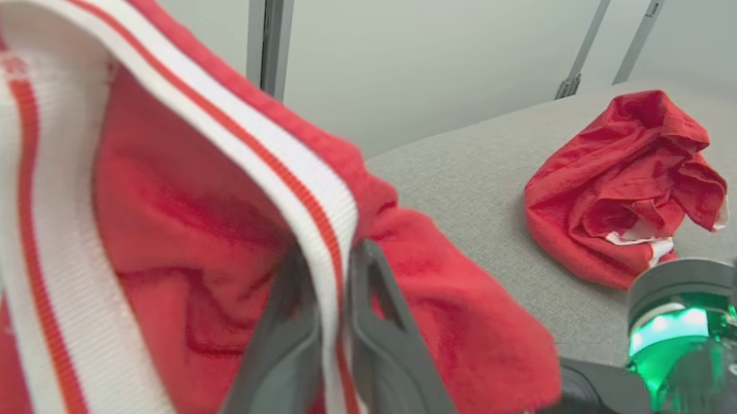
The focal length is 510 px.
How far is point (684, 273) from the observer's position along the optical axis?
0.17 m

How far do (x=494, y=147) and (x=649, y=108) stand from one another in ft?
0.72

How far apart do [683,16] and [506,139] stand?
3.073ft

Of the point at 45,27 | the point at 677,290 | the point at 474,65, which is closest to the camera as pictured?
the point at 45,27

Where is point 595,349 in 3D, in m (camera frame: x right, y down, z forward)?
(0.184, 0.116, 0.409)

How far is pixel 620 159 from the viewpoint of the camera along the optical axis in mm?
453

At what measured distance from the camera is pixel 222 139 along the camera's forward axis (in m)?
0.09

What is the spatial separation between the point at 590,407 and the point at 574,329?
0.31 m

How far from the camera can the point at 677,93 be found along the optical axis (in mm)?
1009

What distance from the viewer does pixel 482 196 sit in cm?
55.3

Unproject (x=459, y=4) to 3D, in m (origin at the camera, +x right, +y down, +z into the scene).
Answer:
(0.177, -0.393, 0.991)

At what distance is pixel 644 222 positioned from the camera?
44.5 centimetres

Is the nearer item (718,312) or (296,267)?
(296,267)

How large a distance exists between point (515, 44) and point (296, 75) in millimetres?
650

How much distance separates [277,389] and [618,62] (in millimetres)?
1628

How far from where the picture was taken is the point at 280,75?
78.4 centimetres

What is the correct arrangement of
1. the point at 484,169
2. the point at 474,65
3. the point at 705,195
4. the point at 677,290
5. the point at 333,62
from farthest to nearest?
the point at 474,65
the point at 333,62
the point at 484,169
the point at 705,195
the point at 677,290

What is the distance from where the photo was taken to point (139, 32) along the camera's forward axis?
9.0 centimetres

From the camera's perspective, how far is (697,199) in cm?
46.3

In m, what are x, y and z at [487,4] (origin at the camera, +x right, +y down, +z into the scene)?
(0.245, -0.417, 1.053)

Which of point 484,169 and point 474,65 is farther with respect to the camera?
point 474,65

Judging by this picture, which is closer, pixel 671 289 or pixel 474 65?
pixel 671 289

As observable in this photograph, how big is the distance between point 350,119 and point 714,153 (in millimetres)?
580
